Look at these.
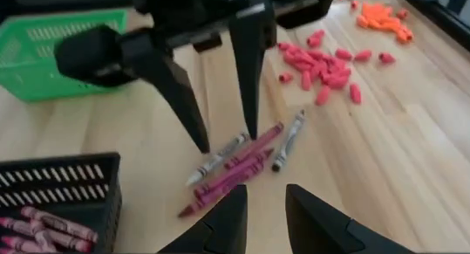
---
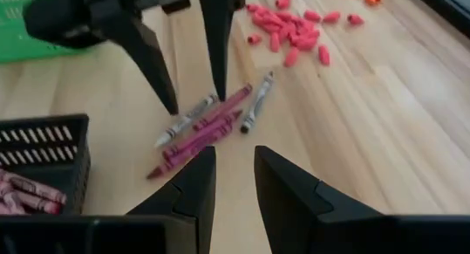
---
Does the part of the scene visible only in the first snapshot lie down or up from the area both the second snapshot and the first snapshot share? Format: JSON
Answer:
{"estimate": "up"}
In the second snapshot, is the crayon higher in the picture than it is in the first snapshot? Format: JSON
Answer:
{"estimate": "yes"}
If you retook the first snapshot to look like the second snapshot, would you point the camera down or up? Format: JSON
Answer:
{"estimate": "down"}
